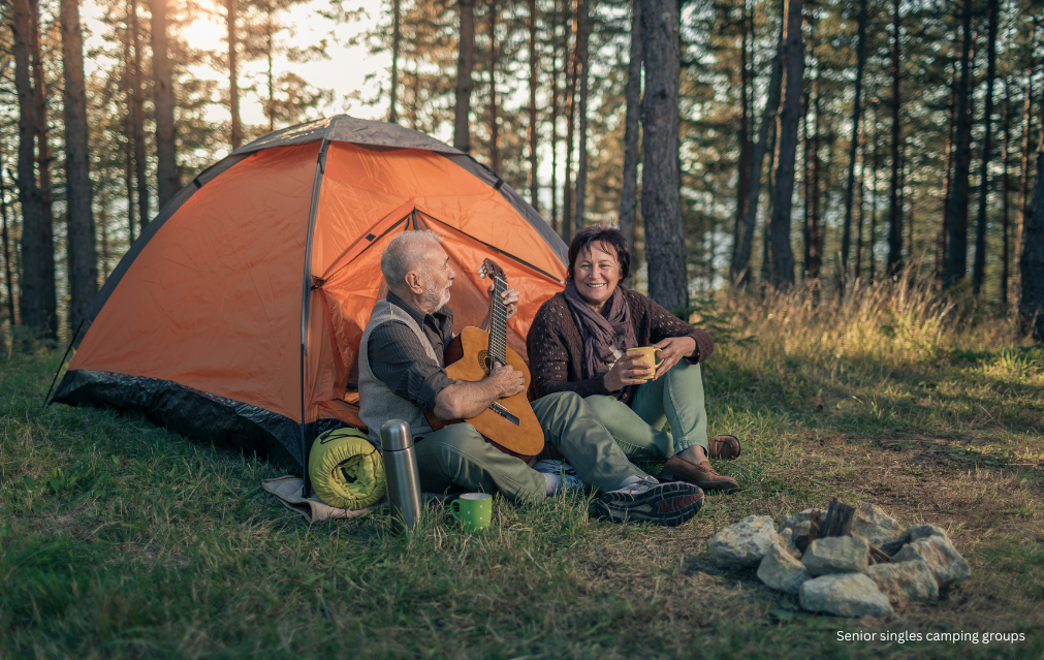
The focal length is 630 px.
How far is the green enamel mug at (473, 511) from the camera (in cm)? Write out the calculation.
Edge pixels: (450, 511), (491, 511)
True size ~ 15.7 cm
Size in pixels = 491 - 450 = 41 px
Depth = focal length * true size / size in pixels = 630 * 15.7 / 41 = 241.2 cm
